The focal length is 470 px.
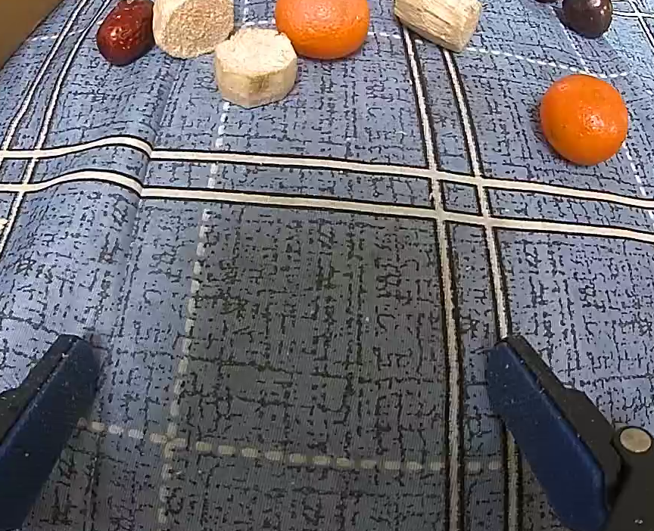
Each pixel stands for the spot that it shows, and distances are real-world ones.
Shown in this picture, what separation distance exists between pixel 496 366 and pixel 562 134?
83 millimetres

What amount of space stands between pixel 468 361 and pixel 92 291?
103mm

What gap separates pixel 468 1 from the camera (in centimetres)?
15.4

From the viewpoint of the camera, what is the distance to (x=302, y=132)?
14.7 cm

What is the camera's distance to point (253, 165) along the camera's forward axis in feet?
0.46

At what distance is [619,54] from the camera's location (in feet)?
0.61

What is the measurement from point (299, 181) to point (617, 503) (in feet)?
0.39

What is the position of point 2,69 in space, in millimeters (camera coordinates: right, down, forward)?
(-144, -83, 156)

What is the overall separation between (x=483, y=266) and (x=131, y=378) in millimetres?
101

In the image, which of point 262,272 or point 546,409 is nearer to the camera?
point 546,409

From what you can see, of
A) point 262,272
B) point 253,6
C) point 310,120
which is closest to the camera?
point 262,272

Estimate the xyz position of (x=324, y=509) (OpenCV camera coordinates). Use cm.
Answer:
(0.0, 5.8, 10.0)

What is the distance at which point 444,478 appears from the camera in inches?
4.11

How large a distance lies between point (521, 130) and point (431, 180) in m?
0.05

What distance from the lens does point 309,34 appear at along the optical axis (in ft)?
0.49

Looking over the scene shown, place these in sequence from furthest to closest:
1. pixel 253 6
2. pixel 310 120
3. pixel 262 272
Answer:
pixel 253 6, pixel 310 120, pixel 262 272

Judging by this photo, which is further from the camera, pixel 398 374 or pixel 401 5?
pixel 401 5

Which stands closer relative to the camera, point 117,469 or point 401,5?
point 117,469

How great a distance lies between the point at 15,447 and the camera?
6.7 centimetres

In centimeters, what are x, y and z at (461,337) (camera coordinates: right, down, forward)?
(3.6, 2.0, 12.1)

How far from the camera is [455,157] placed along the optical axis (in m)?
0.15

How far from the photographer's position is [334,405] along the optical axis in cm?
11.2

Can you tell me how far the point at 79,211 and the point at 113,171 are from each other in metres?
0.02
